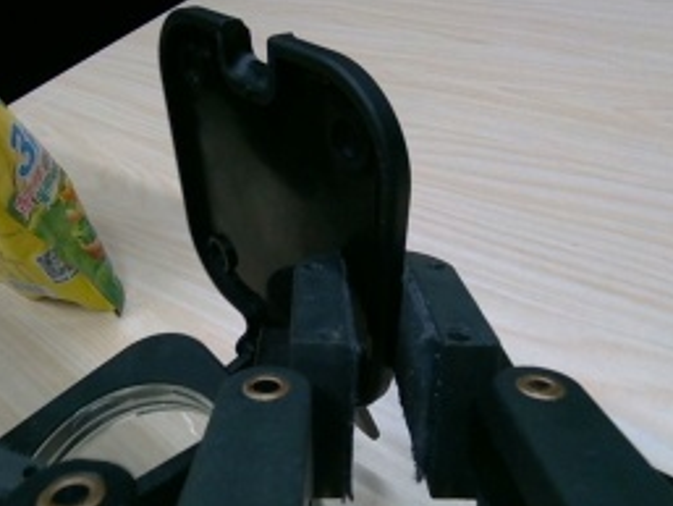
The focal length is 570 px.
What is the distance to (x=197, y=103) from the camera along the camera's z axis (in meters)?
0.12

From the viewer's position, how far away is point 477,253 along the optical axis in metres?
0.27

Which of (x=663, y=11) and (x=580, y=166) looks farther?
(x=663, y=11)

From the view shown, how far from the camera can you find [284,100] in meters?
0.09

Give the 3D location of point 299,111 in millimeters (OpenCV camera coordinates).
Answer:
(-6, -22, 89)

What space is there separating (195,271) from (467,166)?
0.526 ft

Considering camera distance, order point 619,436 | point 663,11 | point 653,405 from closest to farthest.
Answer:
point 619,436 < point 653,405 < point 663,11

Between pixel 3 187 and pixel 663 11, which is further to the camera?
pixel 663 11

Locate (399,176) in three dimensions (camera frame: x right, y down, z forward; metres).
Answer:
(0.009, -0.011, 0.082)

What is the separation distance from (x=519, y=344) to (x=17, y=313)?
253mm

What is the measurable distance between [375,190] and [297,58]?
0.073 ft

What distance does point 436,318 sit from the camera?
0.08 m

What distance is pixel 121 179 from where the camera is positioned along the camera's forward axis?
0.37 m

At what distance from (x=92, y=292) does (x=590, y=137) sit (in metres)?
0.28

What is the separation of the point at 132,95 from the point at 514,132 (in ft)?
0.99

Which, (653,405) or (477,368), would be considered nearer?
(477,368)

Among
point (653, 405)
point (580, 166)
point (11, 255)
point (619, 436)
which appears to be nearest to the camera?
point (619, 436)

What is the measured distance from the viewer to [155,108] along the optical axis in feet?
1.42

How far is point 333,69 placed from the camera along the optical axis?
0.262 feet

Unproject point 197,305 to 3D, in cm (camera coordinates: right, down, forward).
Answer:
(-6.9, 2.6, 27.9)

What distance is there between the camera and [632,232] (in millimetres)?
268

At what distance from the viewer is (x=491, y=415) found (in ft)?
0.23

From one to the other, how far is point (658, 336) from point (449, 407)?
0.615 feet
